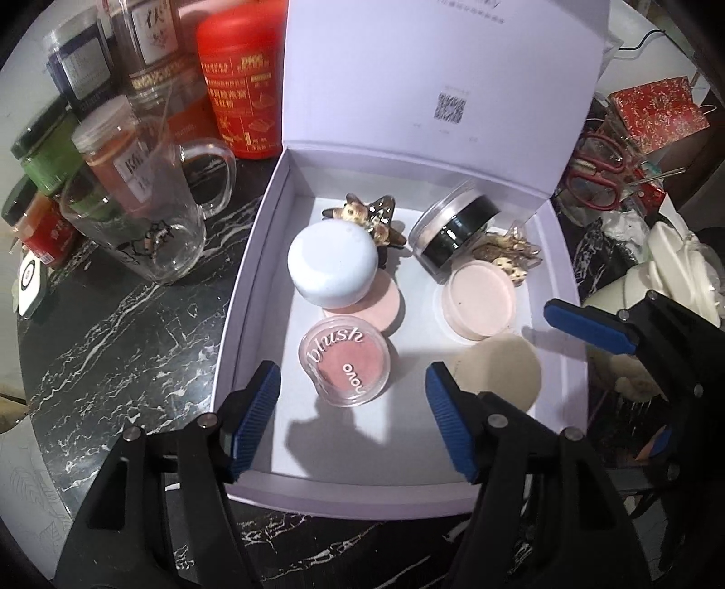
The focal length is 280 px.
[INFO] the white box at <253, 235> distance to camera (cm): 13.6
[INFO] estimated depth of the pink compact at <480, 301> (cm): 16.7
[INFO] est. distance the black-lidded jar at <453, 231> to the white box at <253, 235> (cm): 11.0
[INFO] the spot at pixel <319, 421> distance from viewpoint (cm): 14.7
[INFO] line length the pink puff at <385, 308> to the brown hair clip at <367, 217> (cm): 5.9
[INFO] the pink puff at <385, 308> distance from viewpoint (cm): 15.8
